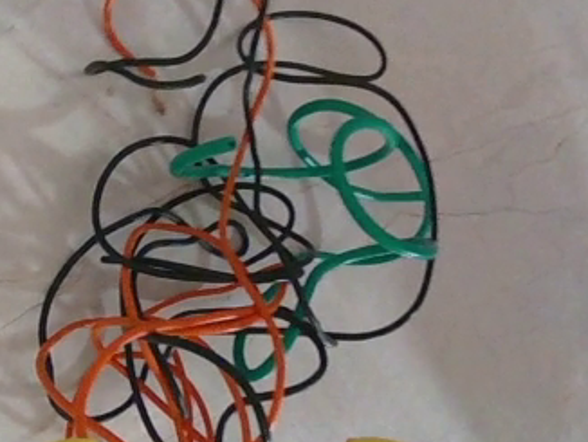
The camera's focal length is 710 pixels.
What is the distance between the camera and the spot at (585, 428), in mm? 326 mm.
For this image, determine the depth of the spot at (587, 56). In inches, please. 11.8 in.
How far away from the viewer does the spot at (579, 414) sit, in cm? 32.2 cm.
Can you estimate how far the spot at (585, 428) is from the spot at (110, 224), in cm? 25.0 cm.
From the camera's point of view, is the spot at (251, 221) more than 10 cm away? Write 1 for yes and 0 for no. 1
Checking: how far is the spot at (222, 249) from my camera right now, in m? 0.173 m.
